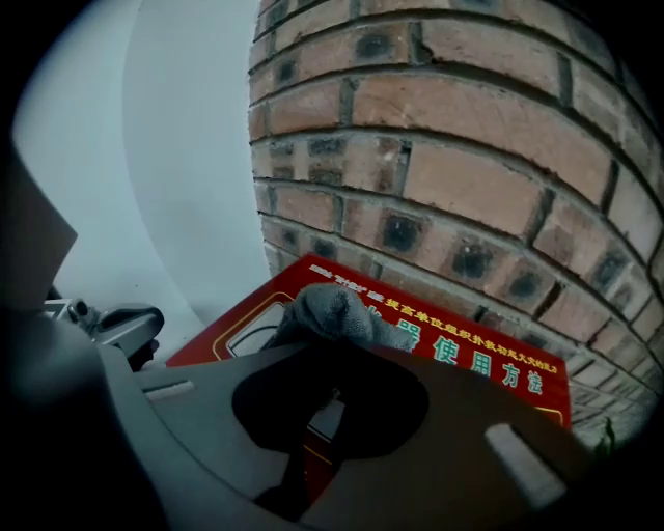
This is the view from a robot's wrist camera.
Quick one: the spot at pixel (275, 308) or the grey cloth at (327, 312), which is farther out from the camera?
Answer: The spot at pixel (275, 308).
Of the spot at pixel (357, 196) and the spot at pixel (218, 240), which has the smaller depth?
Answer: The spot at pixel (357, 196).
Depth estimate for the spot at pixel (317, 304), please. Roughly is fine.
Answer: 10 centimetres.
Please report the distance between the lens and the spot at pixel (218, 221). Roughly is fine.
Answer: 22 centimetres.
Measure the spot at pixel (357, 196) to the grey cloth at (327, 312), straight line. Roughly is fine.
Answer: 12 centimetres.
How far is it from the spot at pixel (317, 304) over to the spot at pixel (326, 205)? Roughly is fine.
Answer: 12 centimetres.
In this picture, how far from the camera is the spot at pixel (326, 205)? Roughly is fine.
Answer: 18 centimetres.
